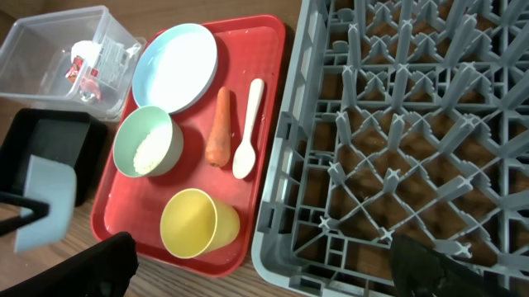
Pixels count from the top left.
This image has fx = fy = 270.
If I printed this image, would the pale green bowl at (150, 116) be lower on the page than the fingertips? no
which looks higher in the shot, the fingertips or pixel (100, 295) the fingertips
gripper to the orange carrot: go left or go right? left
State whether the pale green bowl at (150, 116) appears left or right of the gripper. left
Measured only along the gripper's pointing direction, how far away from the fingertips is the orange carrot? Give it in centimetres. roughly 26.9 centimetres
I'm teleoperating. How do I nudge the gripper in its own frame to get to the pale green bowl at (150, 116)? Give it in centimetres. 18.8 centimetres to the left, 6.6 centimetres down, 35.0 centimetres forward
